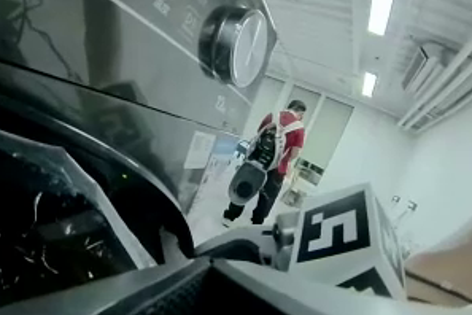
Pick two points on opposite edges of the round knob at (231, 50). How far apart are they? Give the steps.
Actual size ≈ 5.9 cm
Edges: (228, 84), (236, 6)
Size in pixels = √((236 - 228)² + (84 - 6)²) = 78 px
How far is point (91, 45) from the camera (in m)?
0.098
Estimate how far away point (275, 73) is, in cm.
559.6
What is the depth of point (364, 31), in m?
2.479
